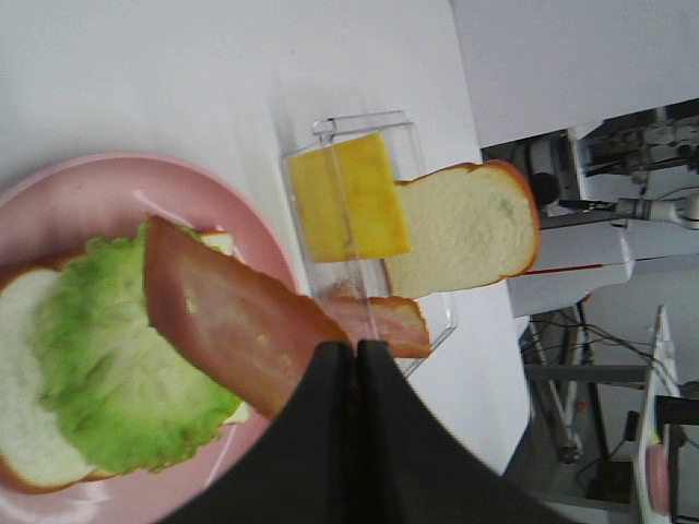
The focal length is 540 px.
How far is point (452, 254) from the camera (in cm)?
44.5
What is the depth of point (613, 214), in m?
1.50
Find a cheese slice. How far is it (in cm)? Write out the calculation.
Location: (347, 204)
Edge pixels: (333, 145), (362, 258)
Apparent size = sqrt((362 - 333)^2 + (258 - 145)^2) = 117 px
Physical size: about 7.9 cm
Distance from the camera = focal length * physical size / apparent size = 540 * 7.9 / 117 = 36.5 cm
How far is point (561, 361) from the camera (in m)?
3.41
